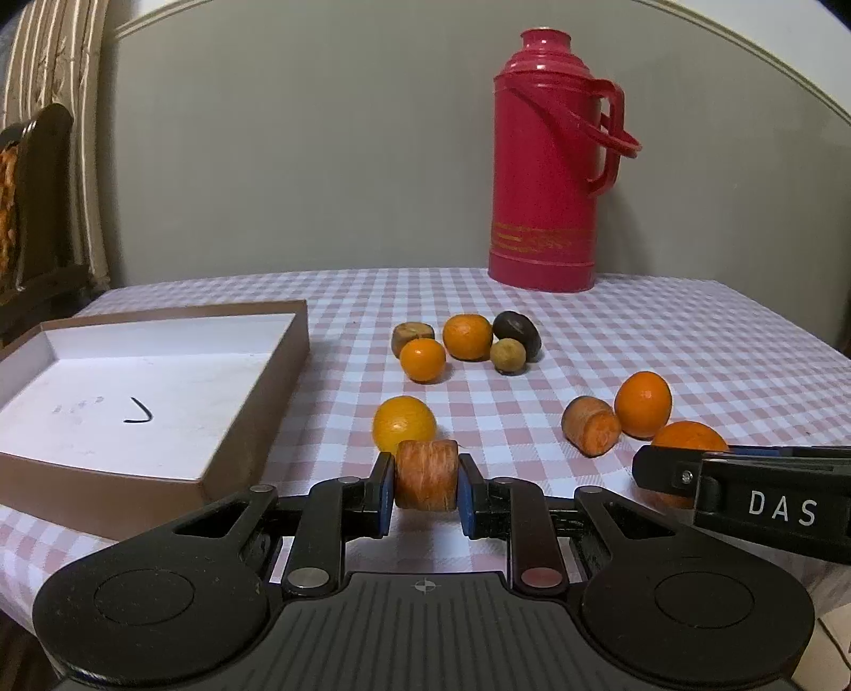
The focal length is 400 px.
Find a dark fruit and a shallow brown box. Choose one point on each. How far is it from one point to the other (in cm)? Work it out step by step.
Dark fruit: pixel (509, 325), depth ~ 28.9 cm
Shallow brown box: pixel (214, 372), depth ~ 27.9 cm
Offset in the image plane ~ 23.0 cm
Depth offset = 28.9 - 27.9 = 1.0 cm
Distance = sqrt(offset in the image plane**2 + depth offset**2) = sqrt(23.0**2 + 1.0**2) = 23.0 cm
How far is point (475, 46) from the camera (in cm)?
45.5
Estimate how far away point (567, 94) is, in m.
0.37
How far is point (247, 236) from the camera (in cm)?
57.9
